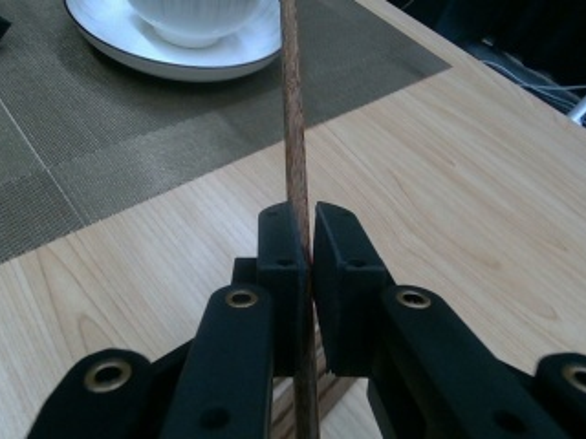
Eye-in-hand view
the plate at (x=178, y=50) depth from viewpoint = 32 centimeters
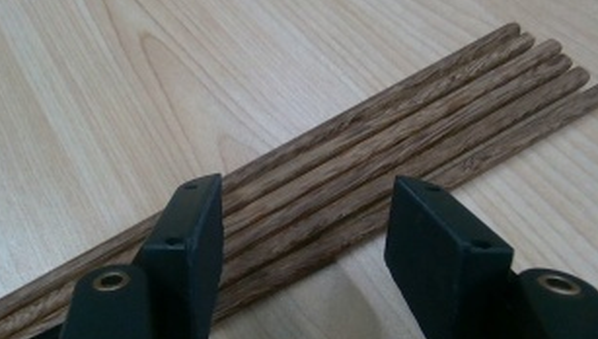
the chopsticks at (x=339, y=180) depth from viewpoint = 13 centimeters
